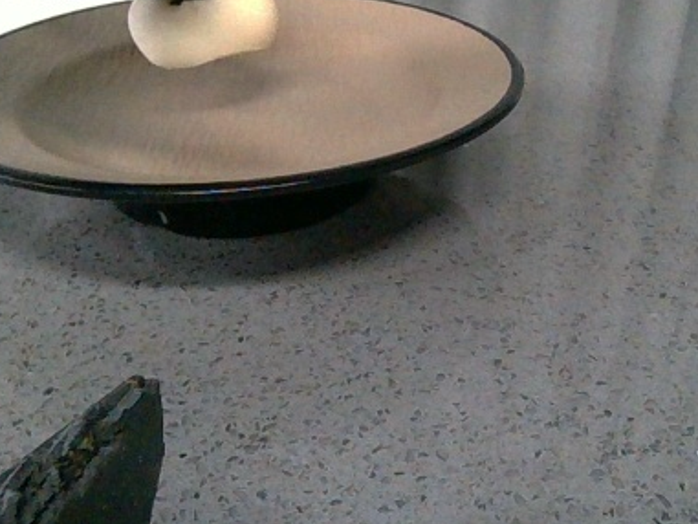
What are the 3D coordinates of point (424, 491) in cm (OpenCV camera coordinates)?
(1.7, 5.2, 16.7)

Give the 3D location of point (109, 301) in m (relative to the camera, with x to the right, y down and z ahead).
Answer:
(-0.075, 0.012, 0.234)

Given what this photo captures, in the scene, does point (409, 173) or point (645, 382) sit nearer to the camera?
point (645, 382)

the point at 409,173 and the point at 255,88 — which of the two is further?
the point at 255,88

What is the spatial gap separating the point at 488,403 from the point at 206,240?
122mm

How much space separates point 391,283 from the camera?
0.239 m

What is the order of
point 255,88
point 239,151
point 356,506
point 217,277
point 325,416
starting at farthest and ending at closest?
point 255,88 → point 239,151 → point 217,277 → point 325,416 → point 356,506

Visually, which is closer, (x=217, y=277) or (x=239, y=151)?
(x=217, y=277)

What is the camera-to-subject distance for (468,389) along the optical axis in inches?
7.68

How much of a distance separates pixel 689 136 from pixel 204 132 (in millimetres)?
226

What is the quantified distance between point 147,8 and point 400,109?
0.112 m

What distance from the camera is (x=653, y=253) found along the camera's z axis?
0.251m

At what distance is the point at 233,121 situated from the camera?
0.308m

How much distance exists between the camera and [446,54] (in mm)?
315

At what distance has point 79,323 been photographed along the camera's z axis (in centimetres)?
22.5

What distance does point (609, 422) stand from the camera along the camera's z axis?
0.183 m

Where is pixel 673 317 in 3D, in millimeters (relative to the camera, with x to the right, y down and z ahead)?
(100, 17, 220)

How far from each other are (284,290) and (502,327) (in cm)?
7.0

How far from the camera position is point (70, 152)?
0.274 meters

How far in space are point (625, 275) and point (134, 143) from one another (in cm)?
19.3

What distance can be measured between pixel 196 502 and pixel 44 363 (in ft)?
0.235

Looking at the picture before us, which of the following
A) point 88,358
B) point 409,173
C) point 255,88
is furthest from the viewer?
point 255,88

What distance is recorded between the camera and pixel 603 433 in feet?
0.591
